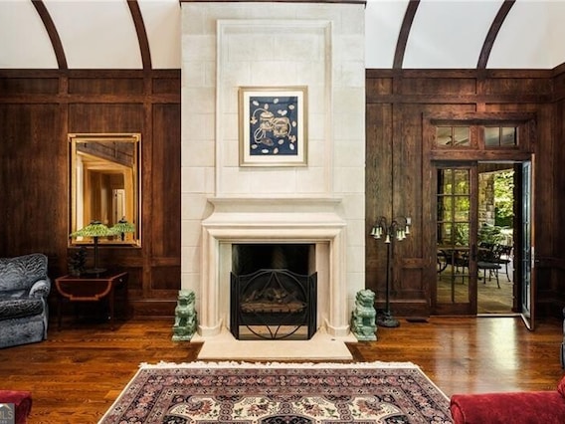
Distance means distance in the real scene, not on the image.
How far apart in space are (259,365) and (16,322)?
263 cm

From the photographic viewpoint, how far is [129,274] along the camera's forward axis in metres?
4.49

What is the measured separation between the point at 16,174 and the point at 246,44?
136 inches

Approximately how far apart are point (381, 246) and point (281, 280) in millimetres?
1576

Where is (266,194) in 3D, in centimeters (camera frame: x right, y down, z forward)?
(-19, -20, 391)

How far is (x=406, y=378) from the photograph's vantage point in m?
2.94

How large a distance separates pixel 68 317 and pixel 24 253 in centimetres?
103

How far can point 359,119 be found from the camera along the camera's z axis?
401 centimetres

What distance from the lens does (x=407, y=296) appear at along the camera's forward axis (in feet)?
15.2

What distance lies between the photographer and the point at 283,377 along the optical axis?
2928 millimetres

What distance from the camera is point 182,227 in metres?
3.92

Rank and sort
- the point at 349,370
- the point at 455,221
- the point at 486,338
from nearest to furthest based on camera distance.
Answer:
the point at 349,370
the point at 486,338
the point at 455,221

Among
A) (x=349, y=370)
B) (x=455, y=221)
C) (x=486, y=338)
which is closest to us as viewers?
(x=349, y=370)

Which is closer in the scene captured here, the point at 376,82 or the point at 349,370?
the point at 349,370

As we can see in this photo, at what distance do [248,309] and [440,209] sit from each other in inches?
115

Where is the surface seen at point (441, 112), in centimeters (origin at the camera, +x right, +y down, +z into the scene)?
(212, -133, 468)

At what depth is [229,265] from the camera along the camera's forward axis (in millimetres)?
3988

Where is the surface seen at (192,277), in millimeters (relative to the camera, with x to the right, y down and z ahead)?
(-1049, 756, 3950)

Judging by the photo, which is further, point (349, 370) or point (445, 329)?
point (445, 329)

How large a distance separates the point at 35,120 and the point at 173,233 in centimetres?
237

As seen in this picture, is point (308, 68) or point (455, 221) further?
point (455, 221)

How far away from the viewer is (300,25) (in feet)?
12.9

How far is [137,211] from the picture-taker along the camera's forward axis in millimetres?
4462
